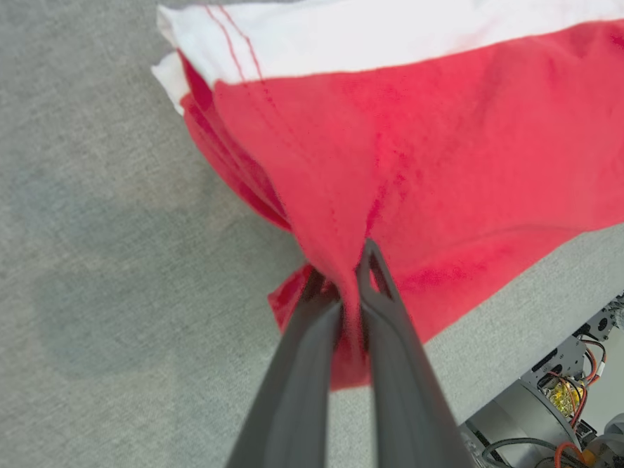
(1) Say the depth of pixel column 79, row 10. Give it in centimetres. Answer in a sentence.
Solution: The depth of pixel column 79, row 10 is 11.6cm.
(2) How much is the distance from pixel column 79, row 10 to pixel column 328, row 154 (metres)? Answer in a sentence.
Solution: The straight-line distance between pixel column 79, row 10 and pixel column 328, row 154 is 0.096m.
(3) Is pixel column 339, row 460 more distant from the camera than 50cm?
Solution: Nope.
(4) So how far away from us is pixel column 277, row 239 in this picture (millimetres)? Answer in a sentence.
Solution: Pixel column 277, row 239 appears at a camera distance of 149mm.
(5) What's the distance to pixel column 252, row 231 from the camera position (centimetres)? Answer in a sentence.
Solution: The distance from the camera to pixel column 252, row 231 is 14.6cm.
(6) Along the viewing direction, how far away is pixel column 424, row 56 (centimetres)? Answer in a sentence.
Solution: The estimated depth of pixel column 424, row 56 from the camera is 13.8cm.
